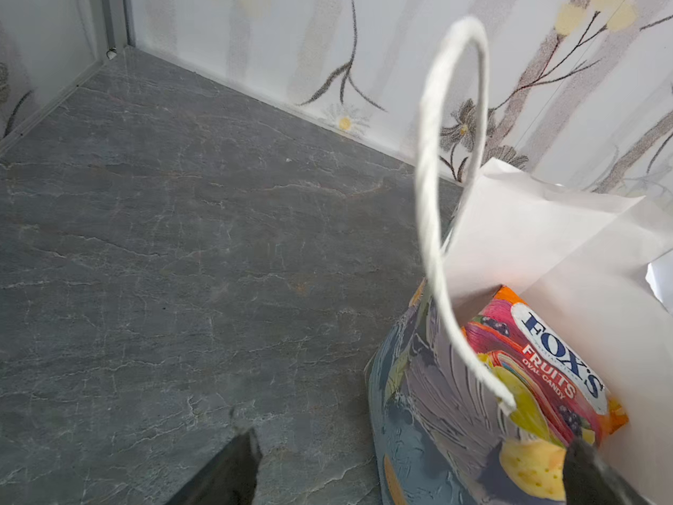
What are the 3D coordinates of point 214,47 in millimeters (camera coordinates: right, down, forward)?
(-164, -271, 549)

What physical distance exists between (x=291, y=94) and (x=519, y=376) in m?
0.509

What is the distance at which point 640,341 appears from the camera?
0.740ft

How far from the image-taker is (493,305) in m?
0.272

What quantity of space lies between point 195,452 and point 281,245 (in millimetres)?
198

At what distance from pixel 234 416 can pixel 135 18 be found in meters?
0.505

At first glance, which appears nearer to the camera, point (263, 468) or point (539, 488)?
point (539, 488)

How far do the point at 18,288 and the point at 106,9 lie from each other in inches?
14.04

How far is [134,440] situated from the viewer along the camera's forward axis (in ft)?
0.970

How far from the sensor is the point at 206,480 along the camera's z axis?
0.272 feet

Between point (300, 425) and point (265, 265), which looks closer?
point (300, 425)

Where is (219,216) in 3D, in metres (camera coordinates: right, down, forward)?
(-0.120, -0.037, 0.423)

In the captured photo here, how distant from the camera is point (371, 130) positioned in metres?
0.600

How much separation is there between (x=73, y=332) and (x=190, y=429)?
0.114 m

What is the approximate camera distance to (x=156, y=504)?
0.279 m

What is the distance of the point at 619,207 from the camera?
198 millimetres

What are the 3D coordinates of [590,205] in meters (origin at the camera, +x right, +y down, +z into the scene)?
(0.162, -0.028, 0.200)

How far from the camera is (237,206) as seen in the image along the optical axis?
43.6 cm

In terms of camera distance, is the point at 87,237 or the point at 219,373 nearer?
the point at 219,373

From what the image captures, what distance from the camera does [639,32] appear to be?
423mm

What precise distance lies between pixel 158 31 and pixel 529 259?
22.15 inches

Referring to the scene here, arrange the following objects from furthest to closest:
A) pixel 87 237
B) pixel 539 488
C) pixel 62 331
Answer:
1. pixel 87 237
2. pixel 62 331
3. pixel 539 488

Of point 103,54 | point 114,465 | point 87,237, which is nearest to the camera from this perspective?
point 114,465
